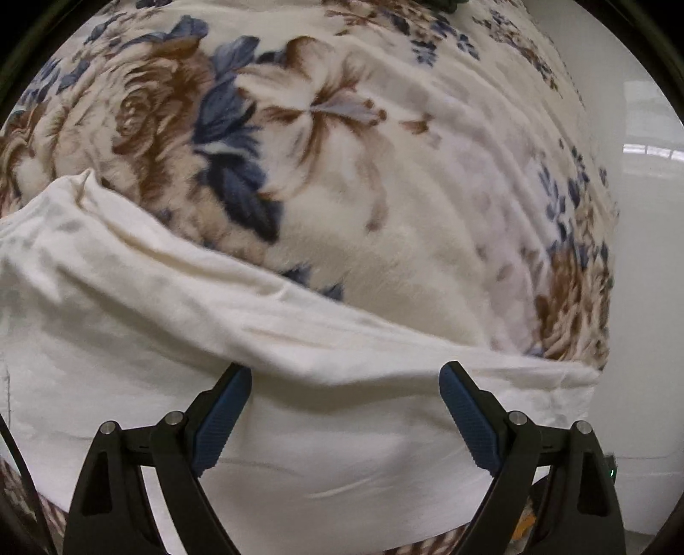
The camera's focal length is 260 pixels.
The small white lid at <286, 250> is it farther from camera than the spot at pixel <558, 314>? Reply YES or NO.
No small white lid in view, so I can't say.
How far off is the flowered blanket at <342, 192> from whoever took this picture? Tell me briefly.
Around 14.2cm.
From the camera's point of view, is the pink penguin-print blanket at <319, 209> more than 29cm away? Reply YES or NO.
The camera can't see the pink penguin-print blanket from here.
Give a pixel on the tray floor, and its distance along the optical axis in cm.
No tray floor in view, so I can't say.
